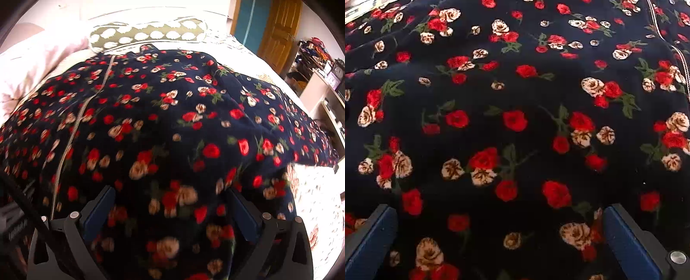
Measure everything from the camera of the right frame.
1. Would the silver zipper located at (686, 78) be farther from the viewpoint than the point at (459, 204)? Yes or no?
yes
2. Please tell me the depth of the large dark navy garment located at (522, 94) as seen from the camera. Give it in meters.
The camera is 0.136 m from the large dark navy garment located at (522, 94).
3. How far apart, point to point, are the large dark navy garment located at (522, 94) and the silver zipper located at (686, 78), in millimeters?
It's about 123 mm.
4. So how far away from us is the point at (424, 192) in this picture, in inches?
The point at (424, 192) sits about 4.1 in away.
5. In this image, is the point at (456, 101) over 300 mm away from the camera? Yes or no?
no
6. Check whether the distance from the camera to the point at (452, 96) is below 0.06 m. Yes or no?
no
